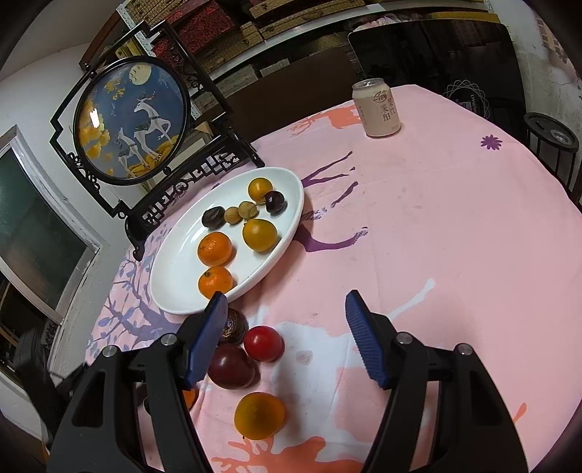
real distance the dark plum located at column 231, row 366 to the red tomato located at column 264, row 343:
3.2 cm.
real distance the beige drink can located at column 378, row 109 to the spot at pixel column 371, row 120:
2.4 cm.
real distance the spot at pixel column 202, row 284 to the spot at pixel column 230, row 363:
9.6 cm.
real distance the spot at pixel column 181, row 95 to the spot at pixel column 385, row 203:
45.7 cm.
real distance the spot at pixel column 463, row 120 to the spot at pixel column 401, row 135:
11.7 cm.
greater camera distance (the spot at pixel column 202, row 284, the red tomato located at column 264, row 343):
The spot at pixel column 202, row 284.
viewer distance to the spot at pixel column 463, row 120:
23.0 cm.
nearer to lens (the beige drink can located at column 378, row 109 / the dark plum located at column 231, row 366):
The dark plum.
